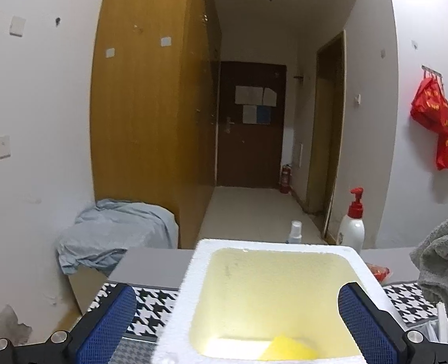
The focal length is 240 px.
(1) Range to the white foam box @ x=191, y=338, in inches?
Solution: Approximately 5.3 in.
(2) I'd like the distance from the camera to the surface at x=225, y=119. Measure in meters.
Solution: Approximately 3.834 m.
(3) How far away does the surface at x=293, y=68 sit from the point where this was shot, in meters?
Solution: Approximately 3.562 m.
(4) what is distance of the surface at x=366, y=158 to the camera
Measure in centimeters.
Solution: Approximately 155.4 cm.
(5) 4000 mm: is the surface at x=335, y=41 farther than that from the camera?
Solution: No.
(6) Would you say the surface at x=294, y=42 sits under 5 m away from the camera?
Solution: Yes.
